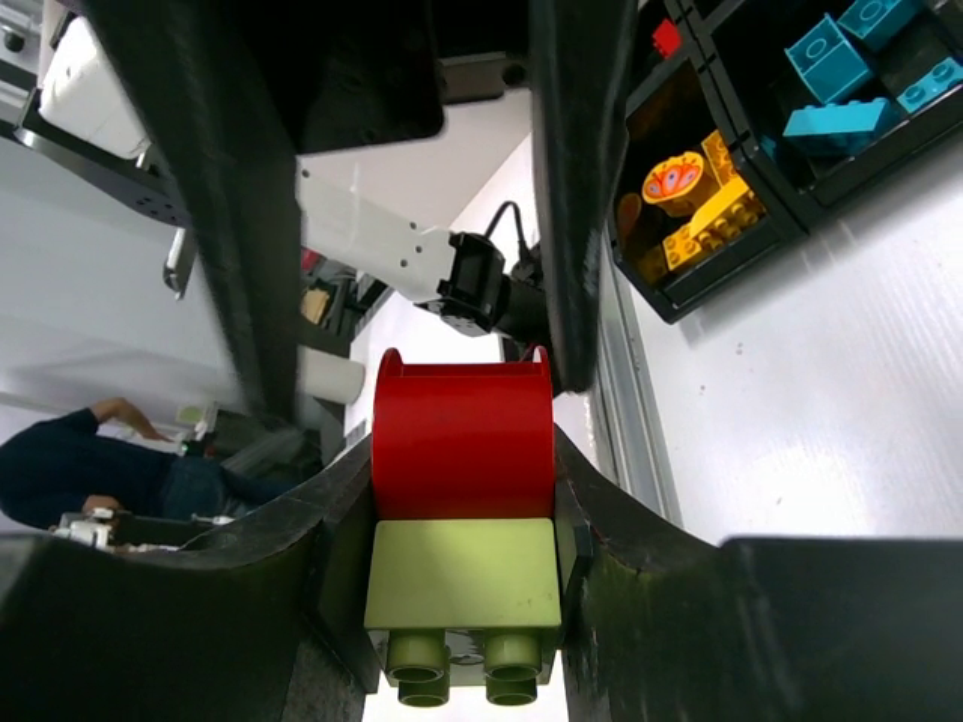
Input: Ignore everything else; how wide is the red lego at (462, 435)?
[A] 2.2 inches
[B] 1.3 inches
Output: [B]
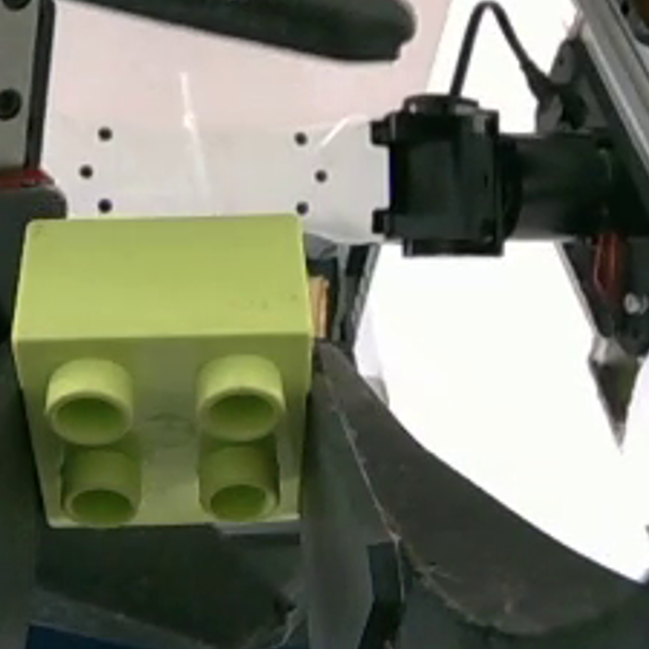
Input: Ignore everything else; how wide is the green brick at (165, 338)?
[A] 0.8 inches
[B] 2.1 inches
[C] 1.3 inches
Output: [C]
